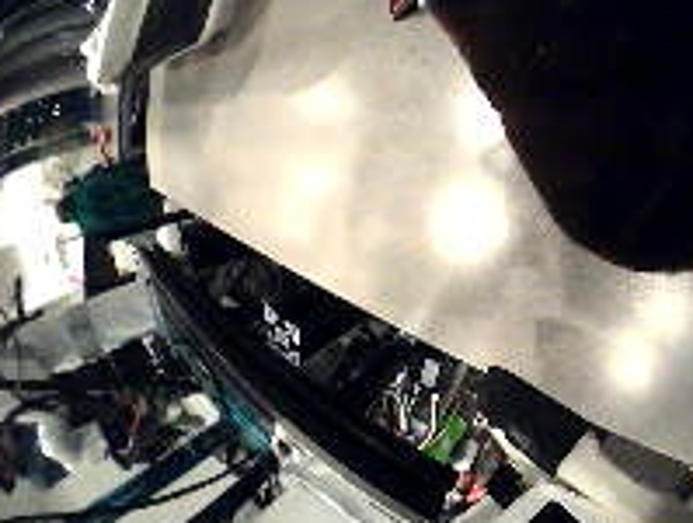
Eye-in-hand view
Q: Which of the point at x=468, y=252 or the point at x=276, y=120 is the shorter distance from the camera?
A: point at x=468, y=252
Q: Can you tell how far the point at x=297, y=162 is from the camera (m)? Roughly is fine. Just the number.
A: 0.18
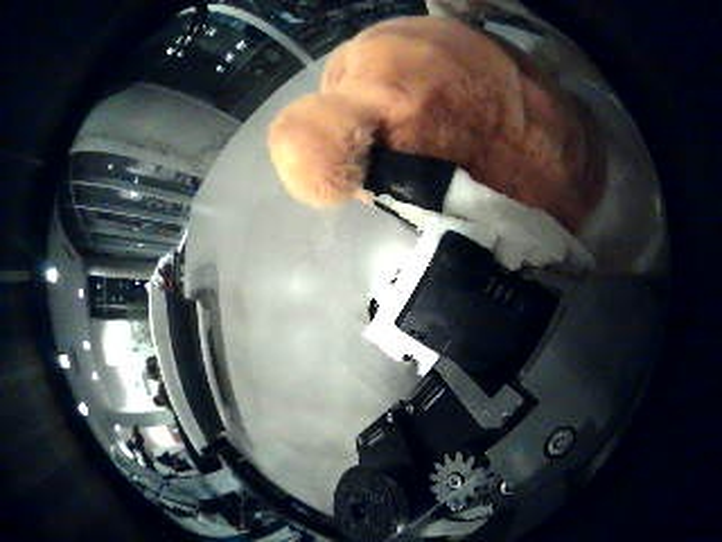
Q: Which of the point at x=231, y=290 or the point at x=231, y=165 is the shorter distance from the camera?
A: point at x=231, y=290
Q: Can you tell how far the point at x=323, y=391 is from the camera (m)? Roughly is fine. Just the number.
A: 0.13
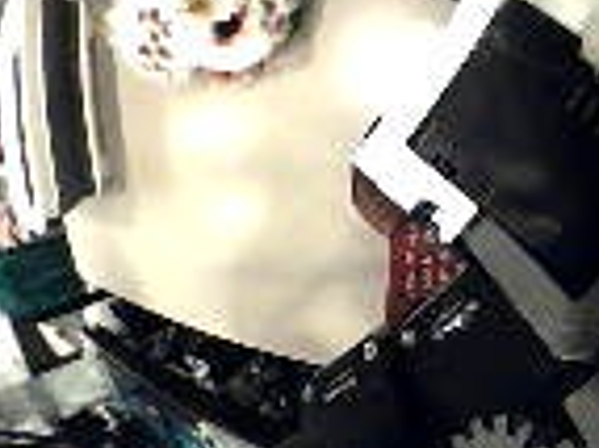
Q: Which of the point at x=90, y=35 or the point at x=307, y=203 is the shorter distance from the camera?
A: point at x=307, y=203
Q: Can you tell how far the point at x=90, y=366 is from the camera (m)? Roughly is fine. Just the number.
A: 0.57
